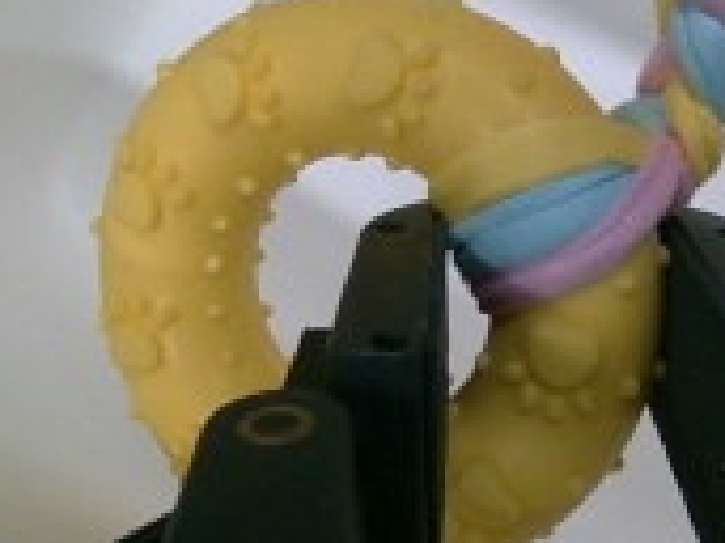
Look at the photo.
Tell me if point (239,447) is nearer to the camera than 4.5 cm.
no
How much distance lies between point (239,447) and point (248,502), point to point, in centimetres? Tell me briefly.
I'd say 0.7 cm.
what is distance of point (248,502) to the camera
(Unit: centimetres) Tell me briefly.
Its depth is about 6.5 cm.
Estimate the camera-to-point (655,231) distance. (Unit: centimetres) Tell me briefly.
Close to 9.5 cm.
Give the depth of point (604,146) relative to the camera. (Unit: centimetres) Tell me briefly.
Maybe 9.3 cm.
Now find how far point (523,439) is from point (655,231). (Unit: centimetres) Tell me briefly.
The distance is about 2.6 cm.
